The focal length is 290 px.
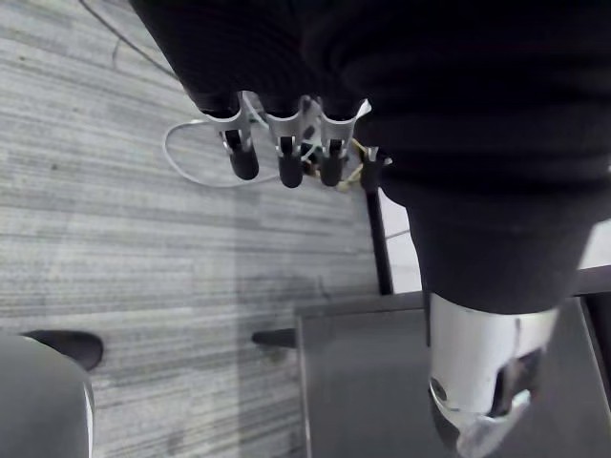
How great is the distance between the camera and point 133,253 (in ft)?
1.814

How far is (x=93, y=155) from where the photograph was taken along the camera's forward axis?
56.0 centimetres

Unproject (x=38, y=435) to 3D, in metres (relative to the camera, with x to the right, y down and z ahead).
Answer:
(-0.102, 0.073, 0.102)

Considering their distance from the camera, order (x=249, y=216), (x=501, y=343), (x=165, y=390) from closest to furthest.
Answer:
(x=501, y=343), (x=165, y=390), (x=249, y=216)

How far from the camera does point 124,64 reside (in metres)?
0.648

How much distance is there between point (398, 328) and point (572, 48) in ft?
0.912

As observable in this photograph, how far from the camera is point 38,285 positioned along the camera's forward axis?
45.8 centimetres

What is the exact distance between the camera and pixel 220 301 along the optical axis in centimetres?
62.5

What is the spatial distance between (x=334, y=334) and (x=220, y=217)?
0.439 m

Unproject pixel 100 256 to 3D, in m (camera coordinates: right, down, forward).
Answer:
(-0.390, 0.033, 0.520)

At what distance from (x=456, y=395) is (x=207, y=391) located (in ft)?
2.023

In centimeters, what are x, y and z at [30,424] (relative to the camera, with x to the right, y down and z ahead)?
(-10.6, 6.9, 10.4)

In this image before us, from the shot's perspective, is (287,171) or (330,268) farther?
(330,268)

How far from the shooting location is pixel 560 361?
7.13 inches

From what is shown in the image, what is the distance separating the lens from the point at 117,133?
23.56 inches

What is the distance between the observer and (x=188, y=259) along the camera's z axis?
0.611m

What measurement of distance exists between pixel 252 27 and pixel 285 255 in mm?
704

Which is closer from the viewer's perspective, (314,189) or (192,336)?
(192,336)

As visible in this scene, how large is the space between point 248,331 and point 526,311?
65.3cm

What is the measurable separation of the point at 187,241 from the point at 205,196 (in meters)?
0.122

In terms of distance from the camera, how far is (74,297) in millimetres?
482

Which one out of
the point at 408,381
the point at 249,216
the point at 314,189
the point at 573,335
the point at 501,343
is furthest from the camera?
the point at 314,189
